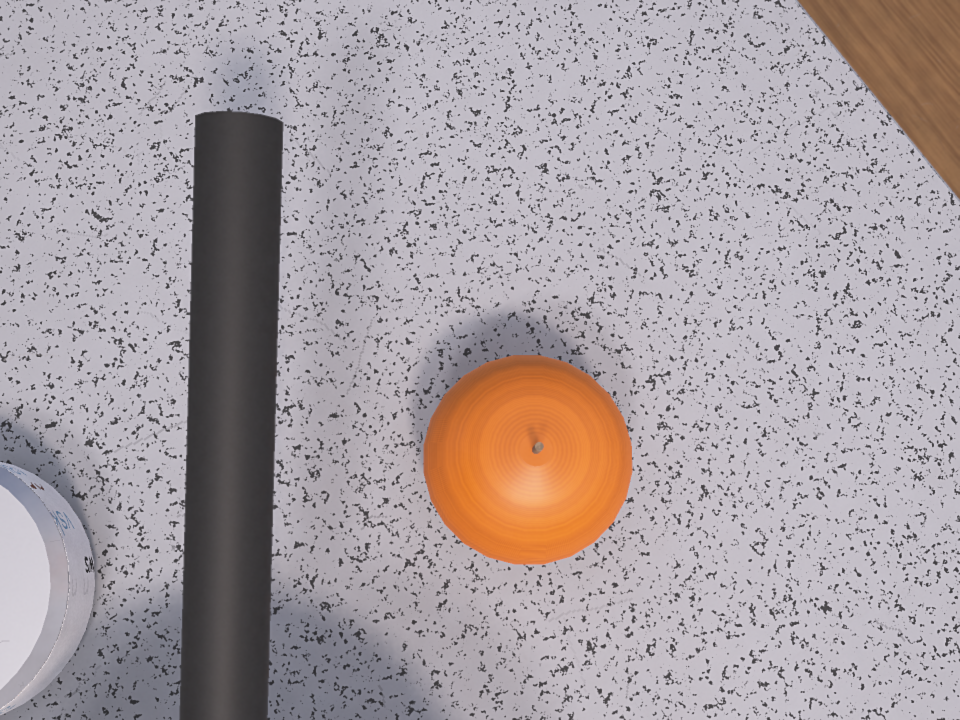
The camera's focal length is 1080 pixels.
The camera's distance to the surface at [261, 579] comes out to 26.7 centimeters.
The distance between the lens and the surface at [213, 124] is 26.1 centimeters.
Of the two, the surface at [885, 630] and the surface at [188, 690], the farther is the surface at [885, 630].
